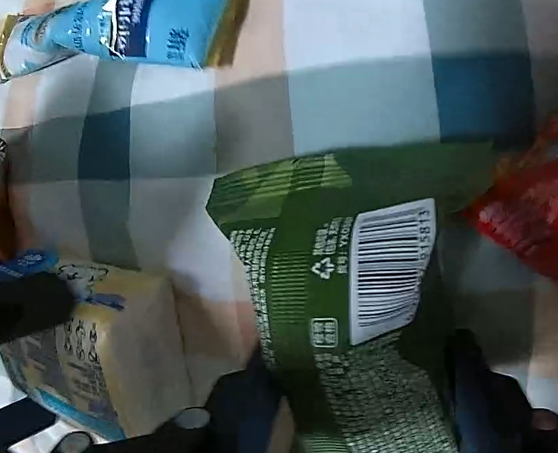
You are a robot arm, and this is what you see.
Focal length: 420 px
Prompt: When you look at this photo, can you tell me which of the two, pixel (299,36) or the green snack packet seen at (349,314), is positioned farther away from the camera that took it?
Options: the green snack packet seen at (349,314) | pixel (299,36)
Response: pixel (299,36)

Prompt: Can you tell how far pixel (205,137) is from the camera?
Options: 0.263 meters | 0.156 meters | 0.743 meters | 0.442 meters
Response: 0.156 meters

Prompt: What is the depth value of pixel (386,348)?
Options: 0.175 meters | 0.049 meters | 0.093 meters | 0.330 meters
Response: 0.093 meters

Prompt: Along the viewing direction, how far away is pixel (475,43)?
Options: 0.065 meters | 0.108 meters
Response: 0.108 meters

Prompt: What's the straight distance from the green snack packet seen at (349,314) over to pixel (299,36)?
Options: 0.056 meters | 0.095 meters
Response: 0.095 meters

